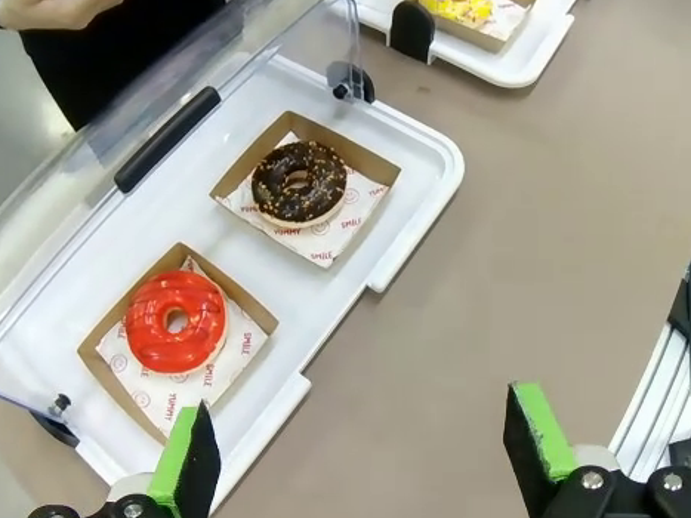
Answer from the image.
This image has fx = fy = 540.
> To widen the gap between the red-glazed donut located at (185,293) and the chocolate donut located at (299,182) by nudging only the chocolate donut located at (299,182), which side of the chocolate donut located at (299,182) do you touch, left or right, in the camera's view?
left
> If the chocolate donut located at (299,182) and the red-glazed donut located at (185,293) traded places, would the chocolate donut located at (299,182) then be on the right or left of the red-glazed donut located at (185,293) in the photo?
left
